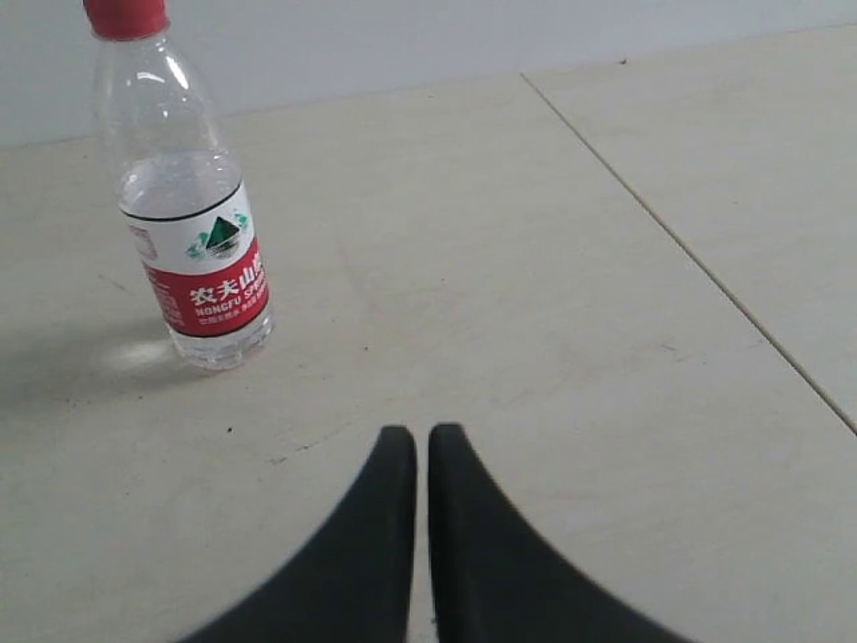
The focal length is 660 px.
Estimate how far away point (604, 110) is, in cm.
65.8
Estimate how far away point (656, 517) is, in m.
0.352
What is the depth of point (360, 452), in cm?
38.0
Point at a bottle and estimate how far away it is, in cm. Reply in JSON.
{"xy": [189, 201], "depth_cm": 33.2}
